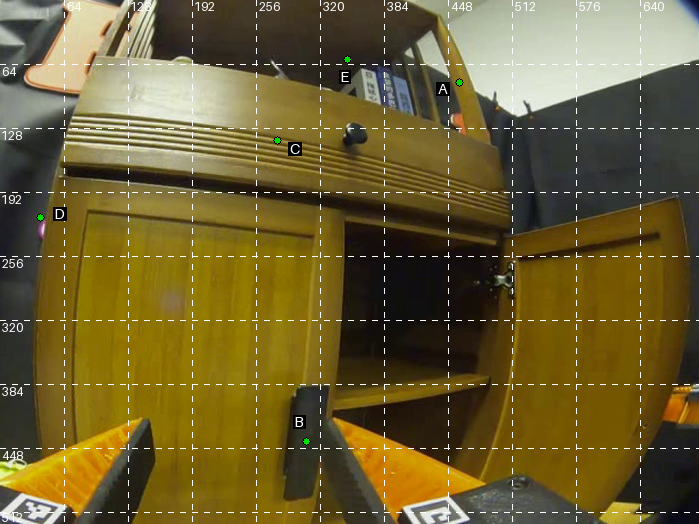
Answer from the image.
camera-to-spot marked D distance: 45 cm
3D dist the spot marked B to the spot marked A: 67 cm
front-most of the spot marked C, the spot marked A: the spot marked C
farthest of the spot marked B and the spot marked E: the spot marked E
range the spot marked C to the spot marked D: 48 cm
